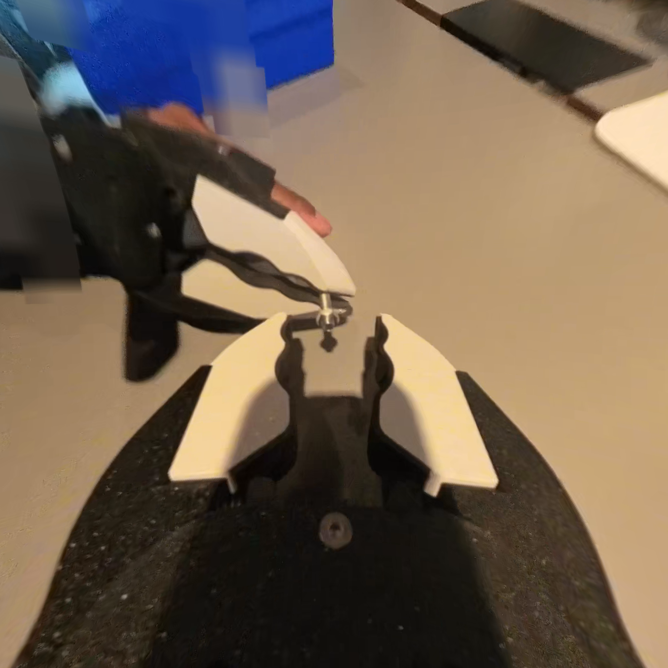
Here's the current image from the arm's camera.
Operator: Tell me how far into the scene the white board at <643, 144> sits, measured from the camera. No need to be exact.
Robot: About 224 mm
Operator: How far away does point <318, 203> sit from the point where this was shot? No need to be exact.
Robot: About 249 mm
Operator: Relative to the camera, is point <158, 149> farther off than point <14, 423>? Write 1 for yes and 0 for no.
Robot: 0
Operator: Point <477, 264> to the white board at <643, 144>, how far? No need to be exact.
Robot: About 179 mm
